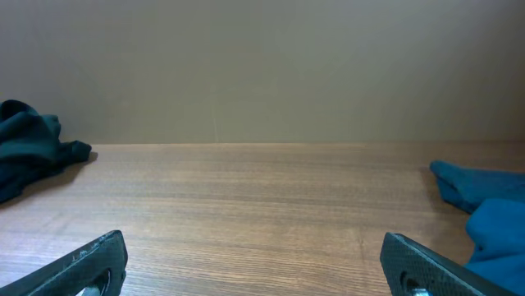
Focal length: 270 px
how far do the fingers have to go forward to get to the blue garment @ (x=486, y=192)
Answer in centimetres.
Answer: Something like 20.9 cm.
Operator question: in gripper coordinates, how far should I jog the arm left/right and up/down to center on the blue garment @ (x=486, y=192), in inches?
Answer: You'd move 11.2 in to the right and 4.7 in down.
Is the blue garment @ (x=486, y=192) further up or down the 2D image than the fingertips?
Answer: In the 2D image, the blue garment @ (x=486, y=192) appears further up.
